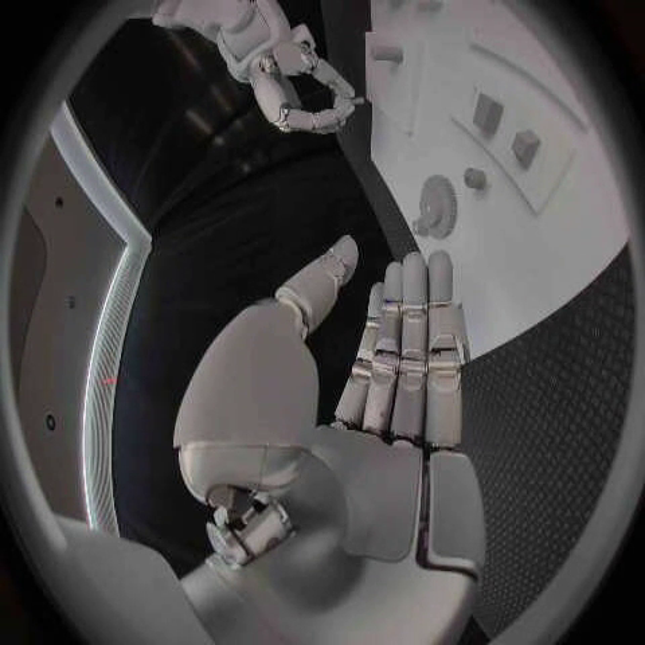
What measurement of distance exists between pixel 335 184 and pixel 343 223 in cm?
30.1

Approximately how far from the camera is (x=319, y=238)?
38.53 inches

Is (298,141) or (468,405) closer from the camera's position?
(468,405)

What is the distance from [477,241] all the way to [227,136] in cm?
152.8

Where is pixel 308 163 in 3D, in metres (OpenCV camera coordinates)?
(-0.128, -0.982, 1.187)

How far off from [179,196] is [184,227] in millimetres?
235

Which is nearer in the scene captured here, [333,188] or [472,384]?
[472,384]

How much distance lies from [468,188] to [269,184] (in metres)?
1.369

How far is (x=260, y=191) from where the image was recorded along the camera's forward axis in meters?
1.152

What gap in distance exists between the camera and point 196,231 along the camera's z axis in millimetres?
1129

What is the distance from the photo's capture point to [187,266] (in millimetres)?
1043

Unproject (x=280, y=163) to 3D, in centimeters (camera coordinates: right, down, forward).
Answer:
(-34.5, -99.0, 117.5)

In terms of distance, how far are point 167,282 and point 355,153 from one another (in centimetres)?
138.6

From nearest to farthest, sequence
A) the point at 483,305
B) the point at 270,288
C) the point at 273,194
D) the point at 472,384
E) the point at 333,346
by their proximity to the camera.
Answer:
the point at 483,305 → the point at 472,384 → the point at 333,346 → the point at 270,288 → the point at 273,194

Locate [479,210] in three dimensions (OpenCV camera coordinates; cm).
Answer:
(14.7, -8.8, 12.6)

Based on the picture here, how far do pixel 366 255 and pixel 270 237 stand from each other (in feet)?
1.826

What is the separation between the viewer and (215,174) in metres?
1.086

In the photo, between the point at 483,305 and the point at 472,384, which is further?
the point at 472,384

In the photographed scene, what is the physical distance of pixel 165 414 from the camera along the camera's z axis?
2.471 feet

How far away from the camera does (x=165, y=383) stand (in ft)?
2.710

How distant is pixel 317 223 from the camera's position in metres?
1.010

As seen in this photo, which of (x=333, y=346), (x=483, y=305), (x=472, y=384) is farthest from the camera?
(x=333, y=346)

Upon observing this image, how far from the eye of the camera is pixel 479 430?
0.174m
